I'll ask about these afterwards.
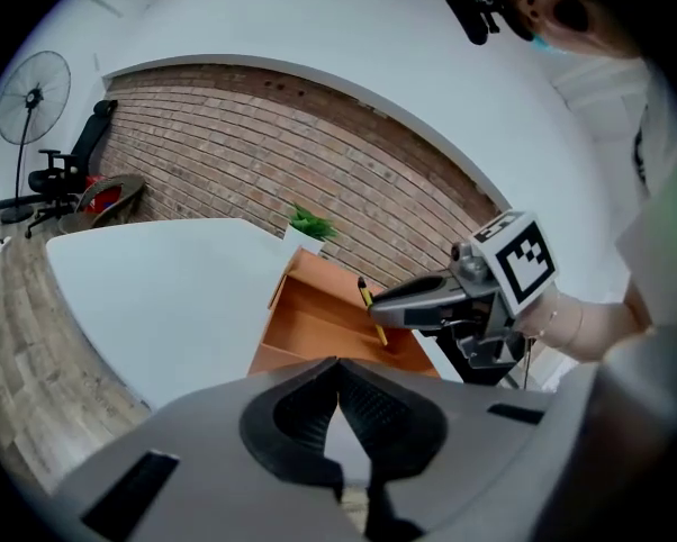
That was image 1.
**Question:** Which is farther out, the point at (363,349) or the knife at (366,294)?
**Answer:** The point at (363,349)

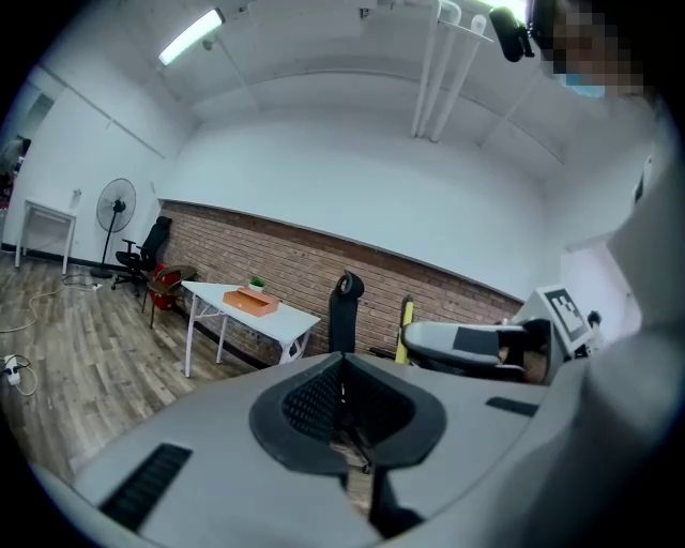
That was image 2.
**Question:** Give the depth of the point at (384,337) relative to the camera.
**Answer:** 133 centimetres

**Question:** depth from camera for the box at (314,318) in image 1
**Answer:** 27 centimetres

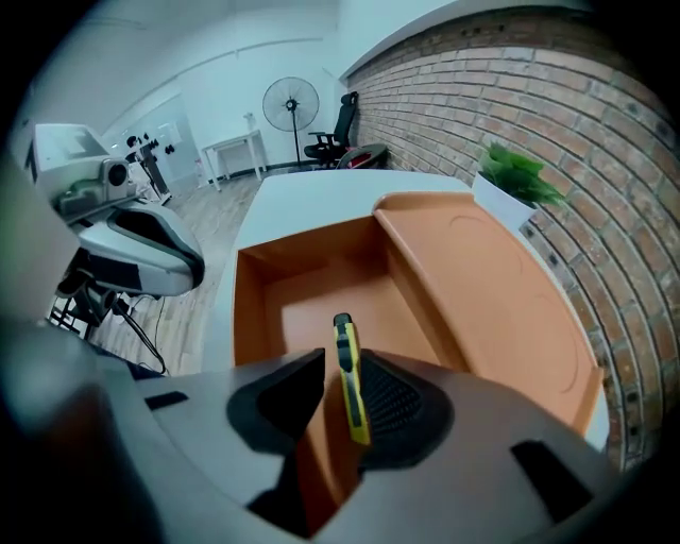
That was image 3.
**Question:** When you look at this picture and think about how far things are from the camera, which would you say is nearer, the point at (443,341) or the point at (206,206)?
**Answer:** The point at (443,341)

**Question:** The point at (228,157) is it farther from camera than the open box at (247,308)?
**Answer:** Yes

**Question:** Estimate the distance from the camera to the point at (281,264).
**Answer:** 15 centimetres

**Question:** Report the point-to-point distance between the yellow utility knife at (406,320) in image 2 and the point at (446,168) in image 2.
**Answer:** 192 centimetres

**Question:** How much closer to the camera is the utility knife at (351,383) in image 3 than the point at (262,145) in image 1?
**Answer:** 53 centimetres

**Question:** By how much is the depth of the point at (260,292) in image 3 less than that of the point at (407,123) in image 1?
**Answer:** 40 centimetres

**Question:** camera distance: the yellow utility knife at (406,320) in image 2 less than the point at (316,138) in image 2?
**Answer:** Yes

